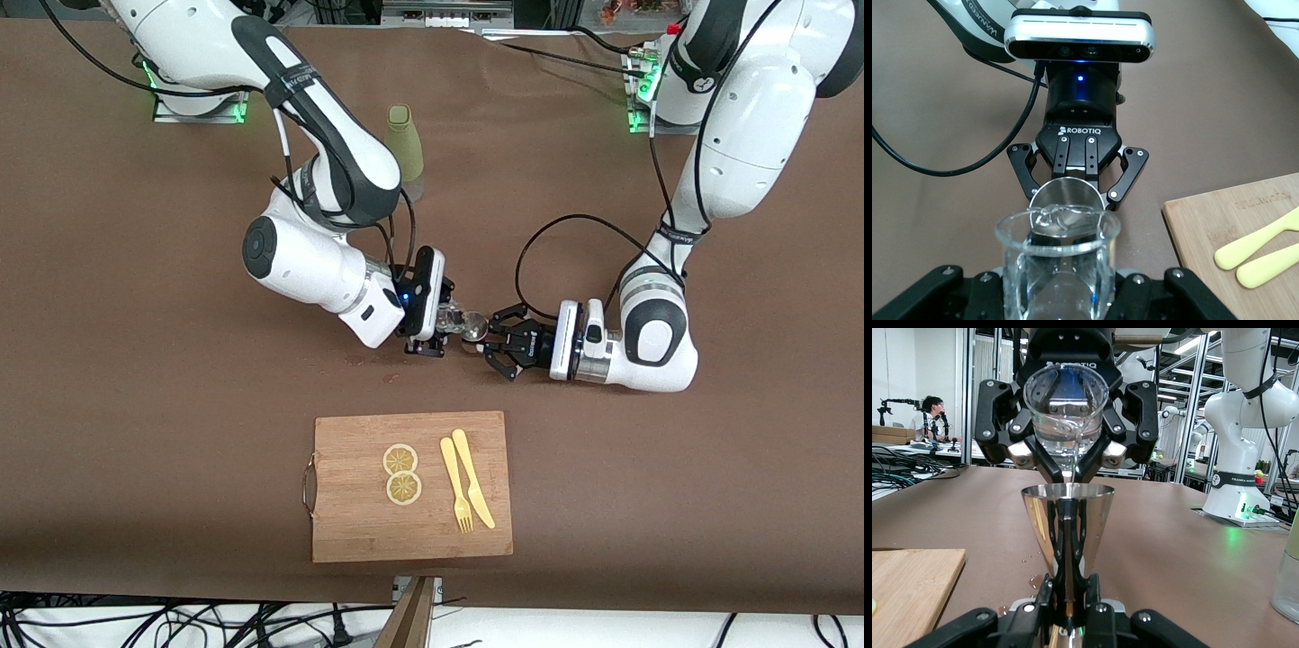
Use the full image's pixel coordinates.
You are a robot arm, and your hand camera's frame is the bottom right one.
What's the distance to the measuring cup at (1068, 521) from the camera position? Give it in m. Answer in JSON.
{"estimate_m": 0.113}
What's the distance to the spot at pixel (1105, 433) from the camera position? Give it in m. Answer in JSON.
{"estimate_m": 0.206}
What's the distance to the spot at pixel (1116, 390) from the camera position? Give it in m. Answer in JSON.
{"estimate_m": 0.223}
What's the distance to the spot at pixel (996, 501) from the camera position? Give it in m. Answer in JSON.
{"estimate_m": 0.742}
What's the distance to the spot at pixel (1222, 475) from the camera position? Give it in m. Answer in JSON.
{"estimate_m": 0.790}
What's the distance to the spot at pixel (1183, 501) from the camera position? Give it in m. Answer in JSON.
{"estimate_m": 1.047}
